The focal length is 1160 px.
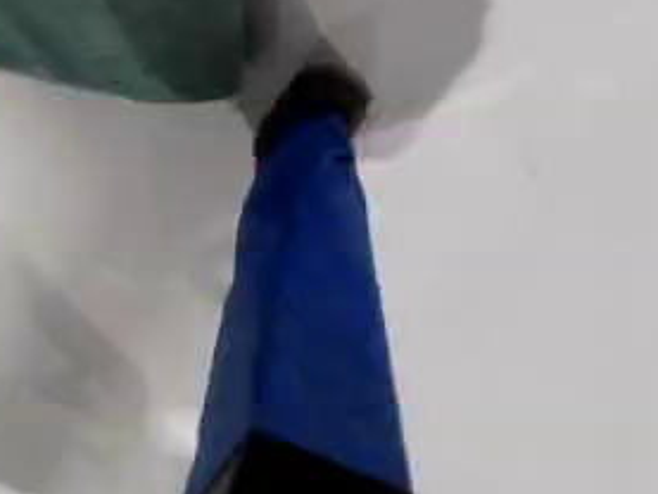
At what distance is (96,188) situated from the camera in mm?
205

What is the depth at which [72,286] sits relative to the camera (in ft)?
0.752

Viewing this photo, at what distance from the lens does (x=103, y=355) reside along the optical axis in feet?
0.799

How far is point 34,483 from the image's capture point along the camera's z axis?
287 millimetres

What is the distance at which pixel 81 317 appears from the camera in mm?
236

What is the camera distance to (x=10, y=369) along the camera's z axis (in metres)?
0.256

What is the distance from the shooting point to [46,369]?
25.3 cm

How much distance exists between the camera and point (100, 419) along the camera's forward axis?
261 millimetres
